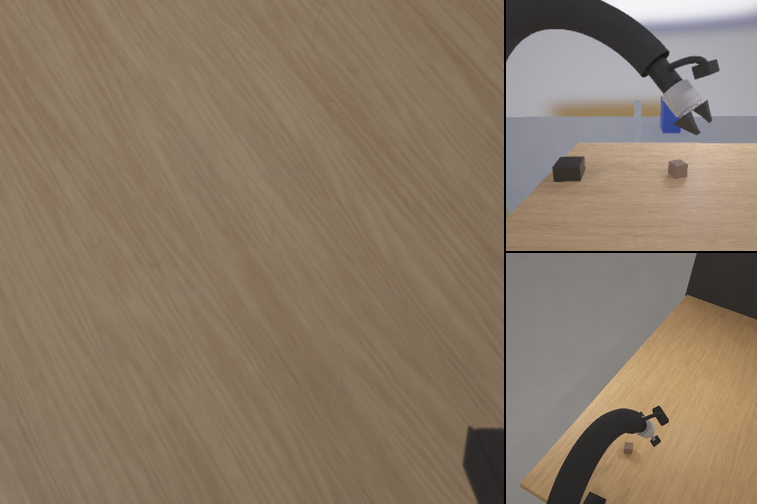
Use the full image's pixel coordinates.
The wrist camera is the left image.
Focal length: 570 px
Question: Where along the depth axis is the spot at pixel (116, 130), counting from the camera in millimeters?
Answer: 277 mm

Question: Estimate how far from the lens the spot at pixel (84, 327) is. (in millimeters)
Answer: 251 mm

Question: In this picture, how far from the camera is the spot at pixel (313, 337) in millimeters?
Answer: 236 mm

Question: Distance of the spot at pixel (313, 337) relative to the spot at pixel (459, 384) in millimeters?
Answer: 60 mm

Question: Who is nearer to the camera, the spot at pixel (183, 111) or the spot at pixel (134, 399)?
Answer: The spot at pixel (134, 399)

Question: i need the depth for the spot at pixel (64, 340)
(in millimeters)
Answer: 251 mm

Question: Distance of the spot at pixel (459, 384) from the lens in millimeters?
Answer: 223 mm

Question: Give an estimate of the distance between the spot at pixel (64, 340) and the spot at pixel (183, 111). (in millimeters)
Answer: 118 mm

